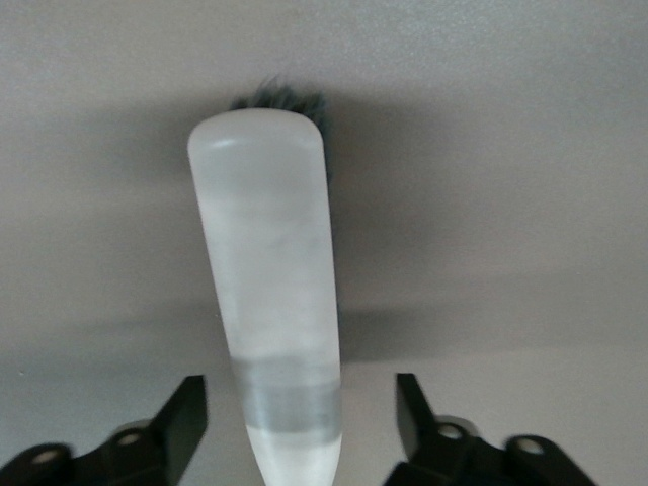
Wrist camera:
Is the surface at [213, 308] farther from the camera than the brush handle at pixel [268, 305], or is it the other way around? The surface at [213, 308]
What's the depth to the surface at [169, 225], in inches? 6.4 in
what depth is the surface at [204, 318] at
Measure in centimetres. 18.2 cm
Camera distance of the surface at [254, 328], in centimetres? 13.5 cm
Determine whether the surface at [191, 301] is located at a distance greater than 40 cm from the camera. No
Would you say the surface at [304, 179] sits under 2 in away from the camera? No
